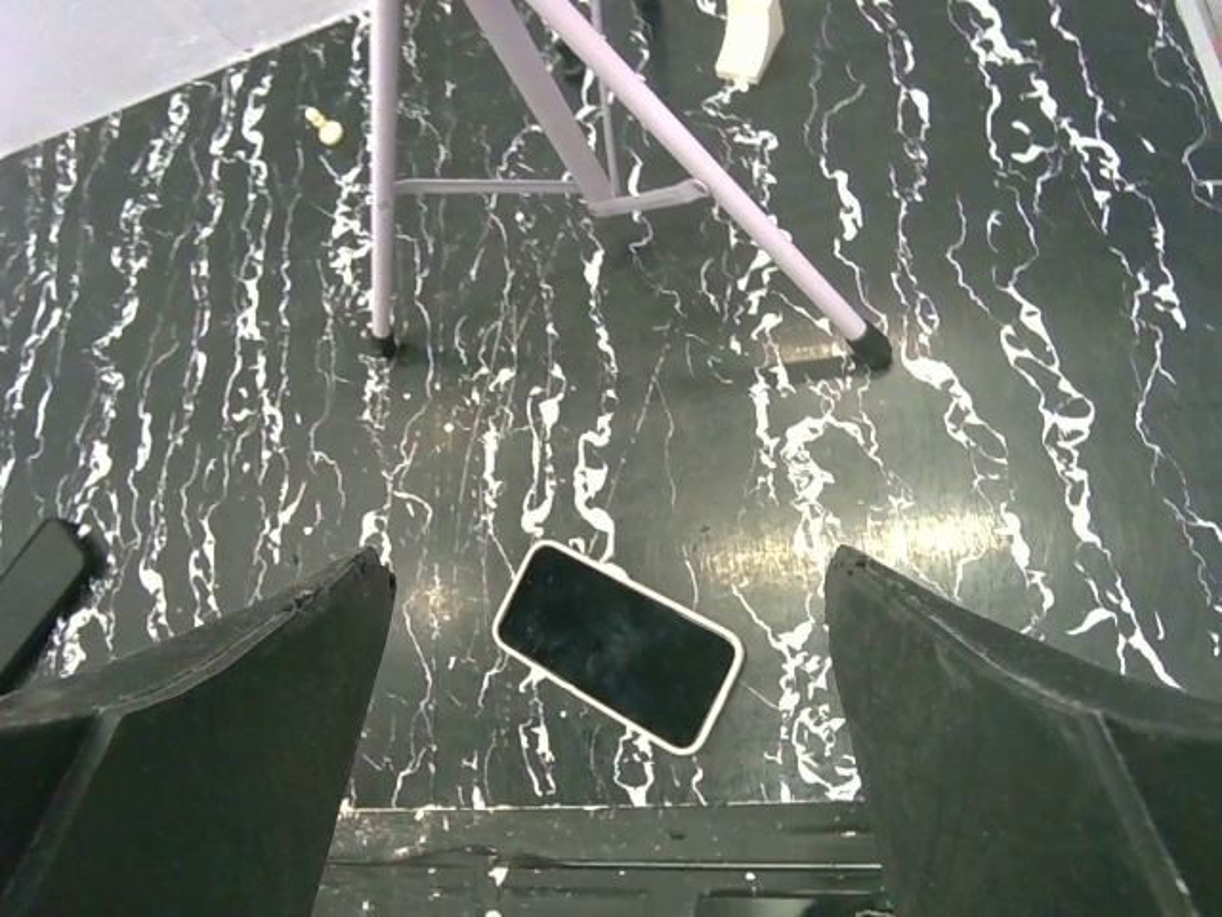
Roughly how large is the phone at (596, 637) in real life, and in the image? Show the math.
Actual span ≈ 15.3 cm
Opposite edges: (509, 592), (722, 703)
Span in the image = sqrt((722 - 509)^2 + (703 - 592)^2) = 240 px
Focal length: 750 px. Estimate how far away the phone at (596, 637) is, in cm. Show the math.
Distance = focal length * actual span / span in the image = 750 * 15.3 / 240 = 47.8 cm
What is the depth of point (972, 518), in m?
0.41
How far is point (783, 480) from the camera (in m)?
0.45
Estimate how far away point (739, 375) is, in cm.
48.0
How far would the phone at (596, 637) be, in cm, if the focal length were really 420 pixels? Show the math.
Distance = focal length * actual span / span in the image = 420 * 15.3 / 240 = 26.8 cm
